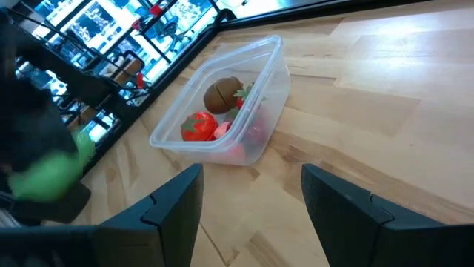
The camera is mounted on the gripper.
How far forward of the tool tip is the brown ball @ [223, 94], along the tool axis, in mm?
242

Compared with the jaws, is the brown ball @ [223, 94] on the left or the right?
left

